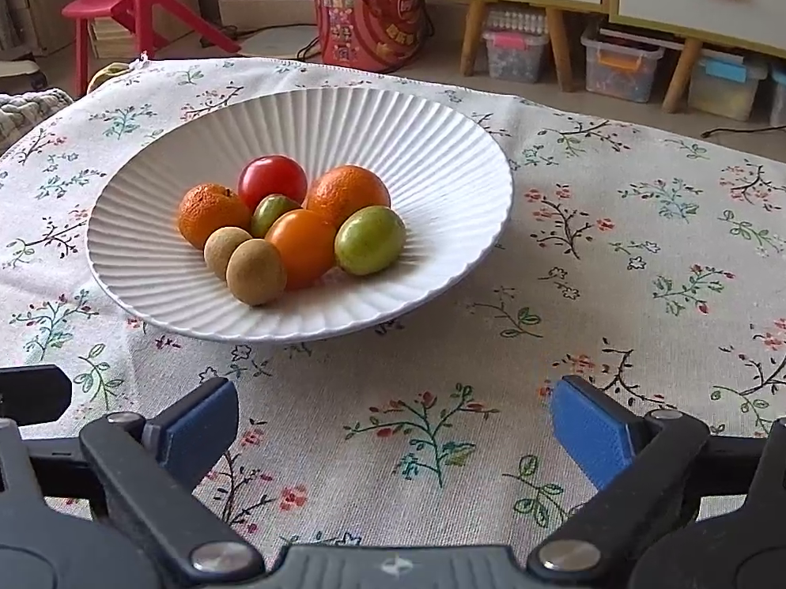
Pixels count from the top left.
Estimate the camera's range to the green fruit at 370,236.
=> ~247 millimetres
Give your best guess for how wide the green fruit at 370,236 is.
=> ~32 millimetres
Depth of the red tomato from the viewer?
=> ~299 millimetres
